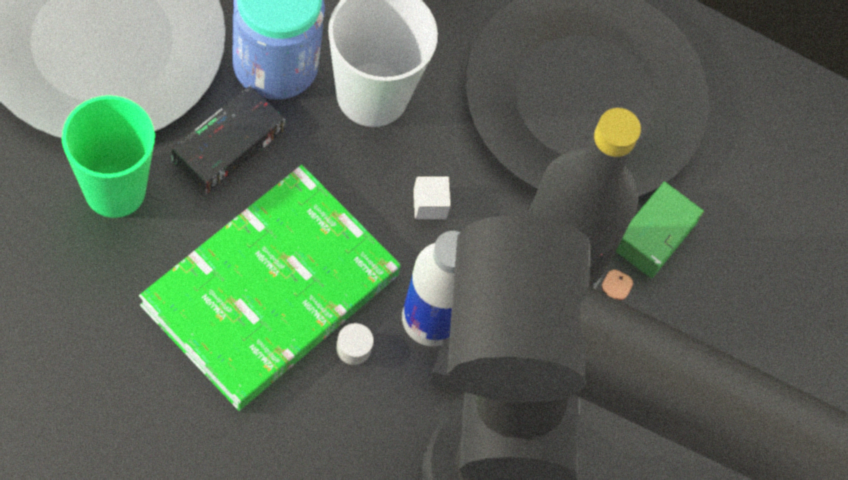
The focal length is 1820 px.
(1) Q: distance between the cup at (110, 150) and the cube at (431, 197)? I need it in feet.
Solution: 0.9
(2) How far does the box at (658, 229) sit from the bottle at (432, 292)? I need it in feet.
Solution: 0.8
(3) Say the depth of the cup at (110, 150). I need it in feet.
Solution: 5.0
